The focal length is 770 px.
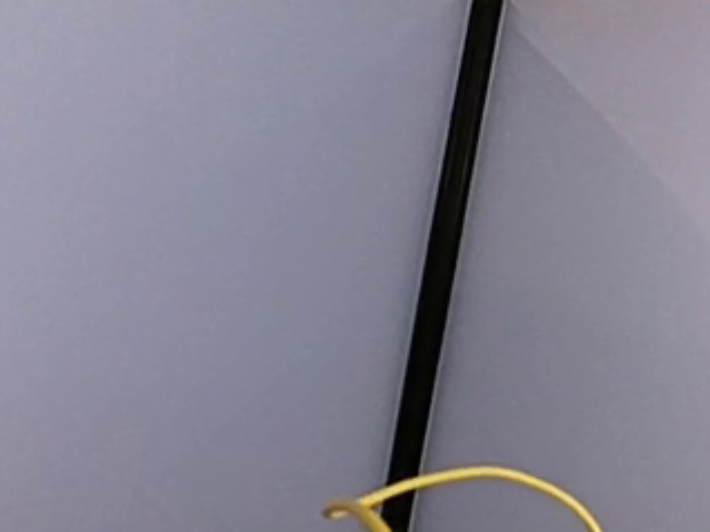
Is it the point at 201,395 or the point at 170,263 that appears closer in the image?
the point at 170,263

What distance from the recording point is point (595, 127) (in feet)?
2.794

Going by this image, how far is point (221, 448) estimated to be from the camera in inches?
31.80

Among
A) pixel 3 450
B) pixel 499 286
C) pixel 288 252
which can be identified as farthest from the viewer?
pixel 499 286

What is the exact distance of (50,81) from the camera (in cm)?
61.0

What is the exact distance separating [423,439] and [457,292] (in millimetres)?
204

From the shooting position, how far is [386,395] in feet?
3.229

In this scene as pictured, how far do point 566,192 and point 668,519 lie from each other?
39.6 centimetres

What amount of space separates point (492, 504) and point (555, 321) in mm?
249

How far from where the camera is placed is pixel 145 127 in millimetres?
686

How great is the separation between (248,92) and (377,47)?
0.188 m

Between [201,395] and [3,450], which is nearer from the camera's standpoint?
[3,450]

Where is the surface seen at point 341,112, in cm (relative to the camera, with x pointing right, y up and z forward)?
(-1.6, 17.2, 84.7)

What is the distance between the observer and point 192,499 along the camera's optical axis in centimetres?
78.9

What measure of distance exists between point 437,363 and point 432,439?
0.341ft

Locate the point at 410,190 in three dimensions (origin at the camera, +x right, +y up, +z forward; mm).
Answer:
(69, 94, 949)

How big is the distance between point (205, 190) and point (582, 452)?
51.0cm

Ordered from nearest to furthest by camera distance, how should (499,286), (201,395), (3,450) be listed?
(3,450)
(201,395)
(499,286)

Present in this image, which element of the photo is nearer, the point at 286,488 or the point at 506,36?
the point at 286,488

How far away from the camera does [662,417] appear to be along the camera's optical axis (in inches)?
30.30

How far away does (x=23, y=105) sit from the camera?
59.9 centimetres

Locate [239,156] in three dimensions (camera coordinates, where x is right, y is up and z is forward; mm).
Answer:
(-118, 110, 766)

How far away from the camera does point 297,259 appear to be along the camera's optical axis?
842mm
